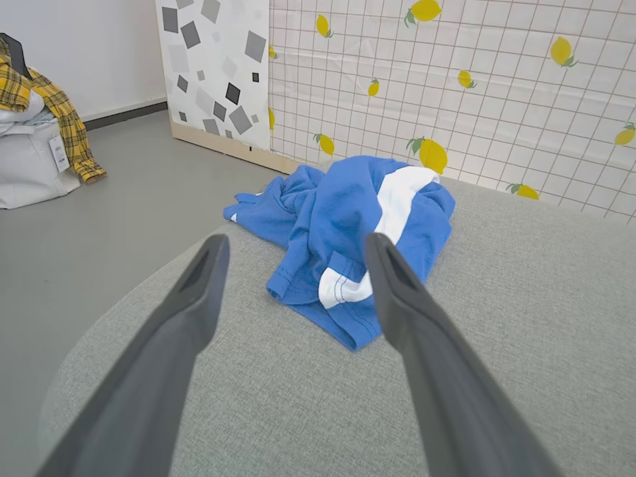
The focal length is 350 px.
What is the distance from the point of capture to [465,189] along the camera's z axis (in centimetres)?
49.7

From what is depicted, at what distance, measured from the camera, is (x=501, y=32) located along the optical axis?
795 mm

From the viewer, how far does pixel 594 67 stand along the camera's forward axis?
2.473 feet

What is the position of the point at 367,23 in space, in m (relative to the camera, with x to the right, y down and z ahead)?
(0.132, -0.576, 0.908)

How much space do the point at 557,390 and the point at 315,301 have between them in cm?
17.4

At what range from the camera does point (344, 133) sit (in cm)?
110.2

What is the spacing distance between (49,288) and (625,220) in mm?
1390

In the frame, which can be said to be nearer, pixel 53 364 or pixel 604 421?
pixel 604 421

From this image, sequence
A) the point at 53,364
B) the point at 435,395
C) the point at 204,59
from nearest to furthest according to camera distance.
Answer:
1. the point at 435,395
2. the point at 53,364
3. the point at 204,59

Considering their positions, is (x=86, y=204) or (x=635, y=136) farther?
(x=86, y=204)

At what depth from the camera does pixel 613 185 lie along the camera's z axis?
0.85 m

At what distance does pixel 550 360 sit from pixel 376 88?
0.89 meters

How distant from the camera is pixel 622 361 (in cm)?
26.5

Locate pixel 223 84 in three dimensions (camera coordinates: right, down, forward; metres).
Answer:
(-0.347, -0.568, 1.215)

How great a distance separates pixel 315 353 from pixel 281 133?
3.508 ft

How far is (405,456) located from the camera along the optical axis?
0.694 feet

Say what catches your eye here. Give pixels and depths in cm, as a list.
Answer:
- shorts (327, 219): 30.0 cm

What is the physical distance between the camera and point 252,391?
23.7 cm
